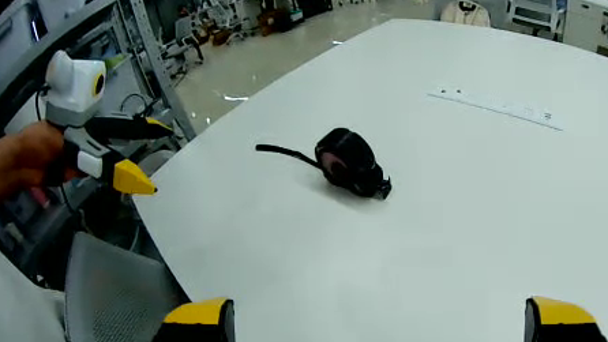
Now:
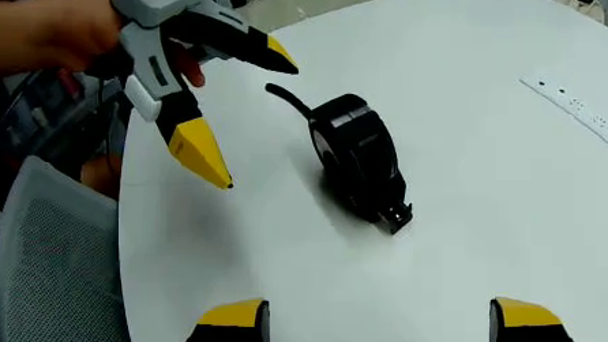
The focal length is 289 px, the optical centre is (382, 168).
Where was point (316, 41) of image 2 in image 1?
[275, 108]
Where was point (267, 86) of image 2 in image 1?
[257, 147]
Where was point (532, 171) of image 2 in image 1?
[451, 144]
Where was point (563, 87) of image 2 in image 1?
[459, 88]
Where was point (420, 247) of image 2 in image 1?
[403, 201]
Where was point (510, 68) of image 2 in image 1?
[419, 89]
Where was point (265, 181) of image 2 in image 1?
[291, 202]
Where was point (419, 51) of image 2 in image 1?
[353, 96]
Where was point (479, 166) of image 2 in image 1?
[418, 152]
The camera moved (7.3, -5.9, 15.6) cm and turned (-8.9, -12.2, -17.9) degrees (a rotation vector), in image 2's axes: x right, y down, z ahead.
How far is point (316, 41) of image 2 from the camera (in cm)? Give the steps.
Match in image 1: (275, 108)
Lens distortion: too large to triangulate
Estimated depth ≈ 47.7 cm
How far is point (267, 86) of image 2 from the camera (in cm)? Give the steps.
Match in image 1: (257, 147)
Lens distortion: too large to triangulate
Estimated depth ≈ 38.3 cm
